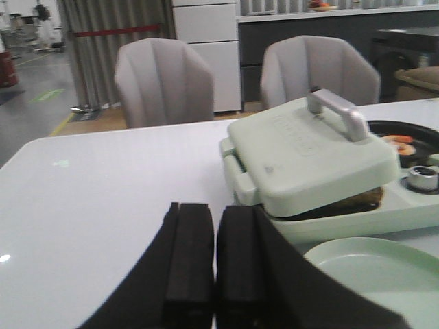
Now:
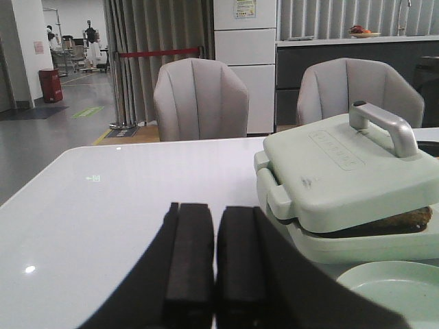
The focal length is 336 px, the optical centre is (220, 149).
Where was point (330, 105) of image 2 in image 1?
[292, 84]
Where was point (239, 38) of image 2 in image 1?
[200, 14]
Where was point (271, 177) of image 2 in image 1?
[236, 165]
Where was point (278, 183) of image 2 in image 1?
[244, 170]
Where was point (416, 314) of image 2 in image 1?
[374, 286]
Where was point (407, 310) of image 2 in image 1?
[365, 282]
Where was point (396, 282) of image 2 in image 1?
[352, 256]
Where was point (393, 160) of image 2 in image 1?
[347, 145]
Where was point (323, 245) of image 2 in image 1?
[286, 228]
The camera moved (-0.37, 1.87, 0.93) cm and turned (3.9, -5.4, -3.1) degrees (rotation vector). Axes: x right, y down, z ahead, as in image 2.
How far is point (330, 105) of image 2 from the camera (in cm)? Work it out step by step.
In image 1: (292, 84)
Lens distortion: small
Without the rotation = (292, 84) rotated by (-3.9, 5.4, 3.1) degrees = (328, 111)
Disparity in y = 111 - 105 = 6 px, too small to triangulate
Depth: about 138.8 cm
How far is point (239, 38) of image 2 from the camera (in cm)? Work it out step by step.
In image 1: (200, 14)
Lens distortion: small
Without the rotation = (200, 14) rotated by (-3.9, 5.4, 3.1) degrees = (238, 40)
Disparity in y = 40 - 38 = 2 px, too small to triangulate
Depth: about 318.7 cm
